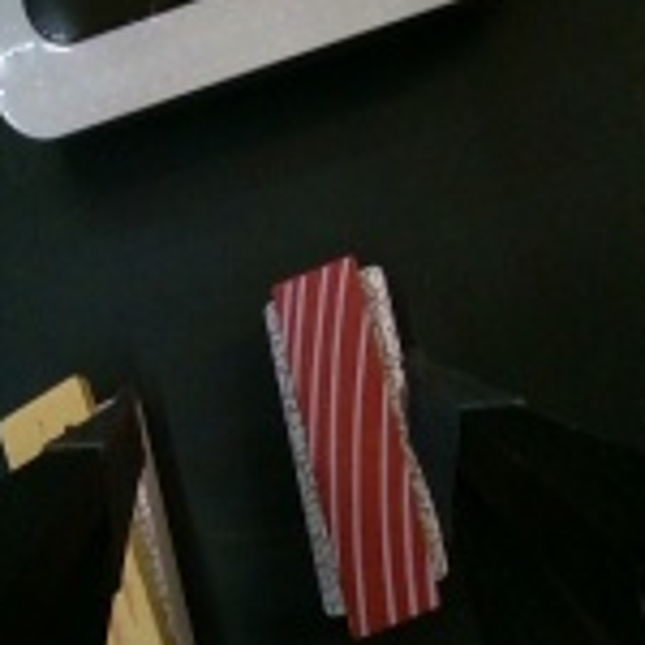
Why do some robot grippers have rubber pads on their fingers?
Rubber pads add friction and a little give, so the gripper can hold things without slipping or damaging them.
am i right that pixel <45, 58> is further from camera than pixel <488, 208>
No.
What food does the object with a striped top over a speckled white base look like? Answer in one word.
Sushi
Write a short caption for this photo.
Toy-like sushi pieces and a pale tray or plate lie on a dark surface, seen between a gripper's black fingers.
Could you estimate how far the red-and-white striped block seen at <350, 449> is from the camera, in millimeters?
198 mm.
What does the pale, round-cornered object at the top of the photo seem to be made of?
It seems to be made of hard, shiny plastic or a glazed material like ceramic.
